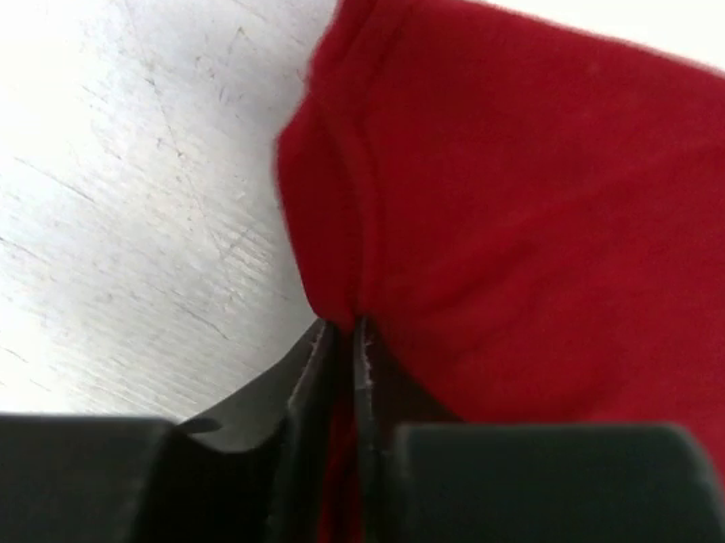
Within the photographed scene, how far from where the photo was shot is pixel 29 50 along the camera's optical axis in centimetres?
12.5

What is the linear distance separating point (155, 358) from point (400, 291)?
72 mm

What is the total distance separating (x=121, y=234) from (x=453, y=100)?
3.63 inches

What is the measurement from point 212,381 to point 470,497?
134mm

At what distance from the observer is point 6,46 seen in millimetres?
125

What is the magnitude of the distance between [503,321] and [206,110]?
0.095 metres

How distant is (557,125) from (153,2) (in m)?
0.100

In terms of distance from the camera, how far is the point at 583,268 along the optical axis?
14.1cm

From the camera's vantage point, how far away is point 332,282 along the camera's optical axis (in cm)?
14.3

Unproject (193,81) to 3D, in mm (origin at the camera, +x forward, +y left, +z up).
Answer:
(128, 41, 46)

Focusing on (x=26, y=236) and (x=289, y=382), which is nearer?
(x=289, y=382)

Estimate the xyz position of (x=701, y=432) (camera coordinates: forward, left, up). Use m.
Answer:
(0.155, -0.100, -0.048)

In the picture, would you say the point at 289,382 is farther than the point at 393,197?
No

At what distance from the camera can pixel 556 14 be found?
0.124 metres

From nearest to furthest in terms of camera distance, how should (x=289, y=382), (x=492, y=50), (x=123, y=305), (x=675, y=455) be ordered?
(x=675, y=455)
(x=289, y=382)
(x=492, y=50)
(x=123, y=305)

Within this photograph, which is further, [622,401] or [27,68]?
[622,401]

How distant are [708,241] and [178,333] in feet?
0.477

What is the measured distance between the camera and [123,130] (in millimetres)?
131

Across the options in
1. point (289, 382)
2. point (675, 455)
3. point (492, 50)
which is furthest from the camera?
point (492, 50)

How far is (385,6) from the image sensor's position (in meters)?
0.120

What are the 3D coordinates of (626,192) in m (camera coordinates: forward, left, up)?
(0.135, -0.068, 0.020)

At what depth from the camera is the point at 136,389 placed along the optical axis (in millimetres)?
155

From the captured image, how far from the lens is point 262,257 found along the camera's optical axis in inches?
5.59
